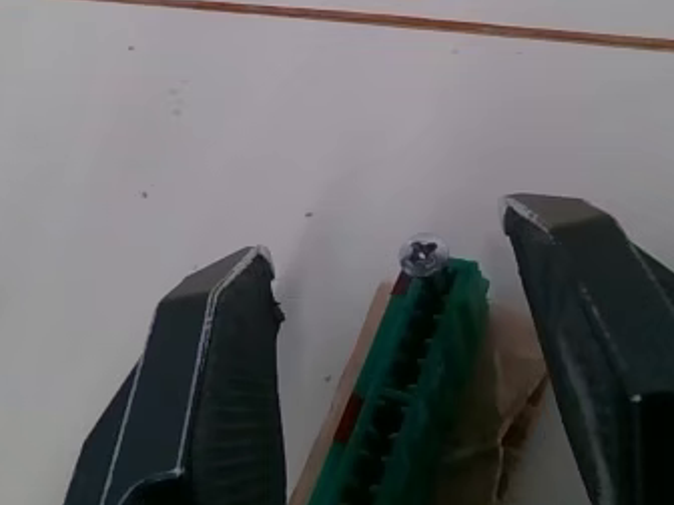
I'd like to know the distance between the green block @ x=406, y=397 and the small screw @ x=422, y=255. Report lengths in cm.
Answer: 1.9
I'd like to know the distance between pixel x=187, y=85 and pixel x=412, y=411. Report lengths in cm.
Answer: 10.6
I'd like to know the distance between pixel x=219, y=281 and pixel x=223, y=315. Report lengths in cm.
Answer: 0.7
I'd like to know the distance between pixel x=376, y=317 and pixel x=225, y=11. Report lengths in cm.
Answer: 10.1
Quick one: depth of the green block @ x=406, y=397, in cm?
Answer: 9.8
between the small screw @ x=422, y=255 and pixel x=223, y=315 which is further from camera
Answer: small screw @ x=422, y=255
distance from camera to pixel x=412, y=411, in cm?
Answer: 9.6
